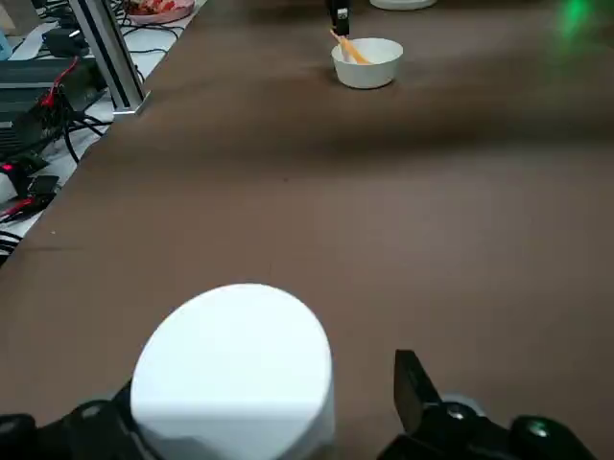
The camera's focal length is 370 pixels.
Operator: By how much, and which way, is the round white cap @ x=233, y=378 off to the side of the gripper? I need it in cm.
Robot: 1.2 centimeters to the left
